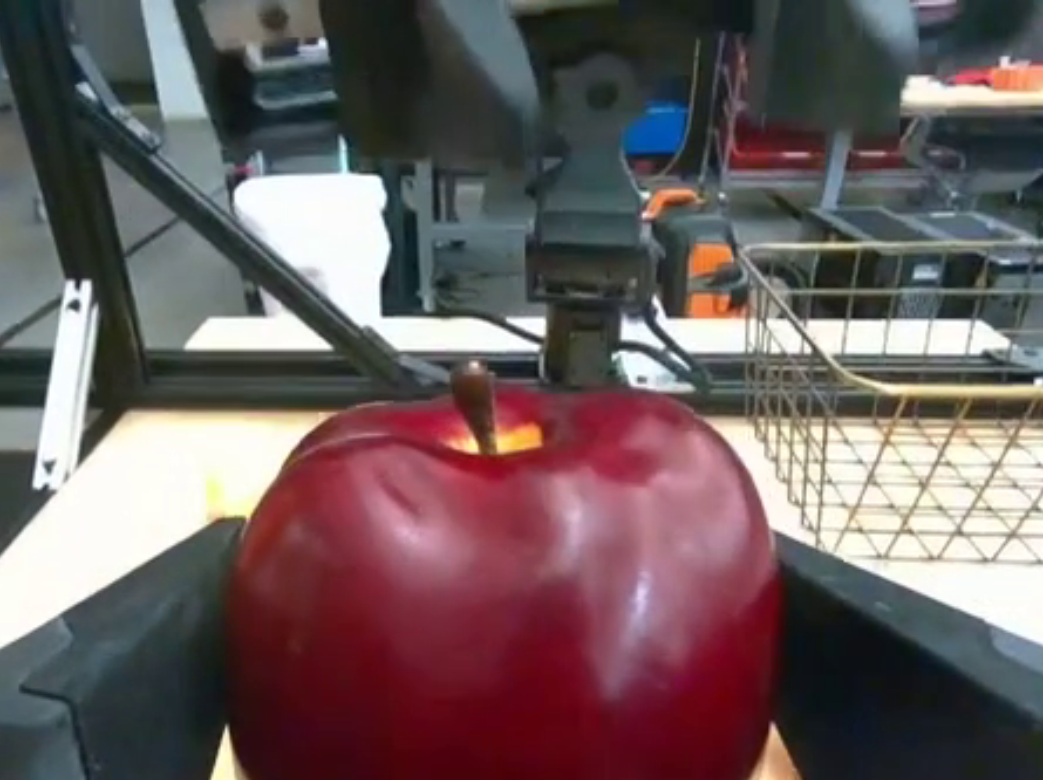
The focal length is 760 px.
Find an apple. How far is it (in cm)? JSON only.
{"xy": [507, 582], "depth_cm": 7.3}
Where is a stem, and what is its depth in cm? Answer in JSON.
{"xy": [469, 378], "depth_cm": 8.8}
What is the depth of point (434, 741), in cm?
7.3
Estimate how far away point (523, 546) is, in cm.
7.4
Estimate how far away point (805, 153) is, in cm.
327.9
